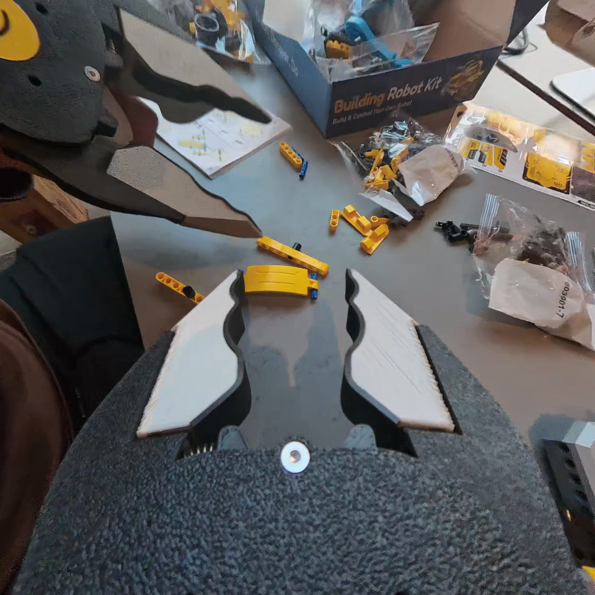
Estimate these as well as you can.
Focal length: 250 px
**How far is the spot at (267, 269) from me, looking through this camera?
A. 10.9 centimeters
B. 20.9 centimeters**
B

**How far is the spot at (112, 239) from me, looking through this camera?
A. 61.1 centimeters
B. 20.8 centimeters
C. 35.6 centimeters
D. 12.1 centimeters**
C

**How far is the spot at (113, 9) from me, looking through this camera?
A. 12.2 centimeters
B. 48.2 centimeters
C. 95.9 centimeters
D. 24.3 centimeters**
A

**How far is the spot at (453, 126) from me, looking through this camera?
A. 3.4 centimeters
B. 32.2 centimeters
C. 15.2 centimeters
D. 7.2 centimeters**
B

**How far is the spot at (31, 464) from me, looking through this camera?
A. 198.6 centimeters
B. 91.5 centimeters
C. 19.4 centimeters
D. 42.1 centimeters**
C

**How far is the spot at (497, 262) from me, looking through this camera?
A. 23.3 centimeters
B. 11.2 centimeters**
A

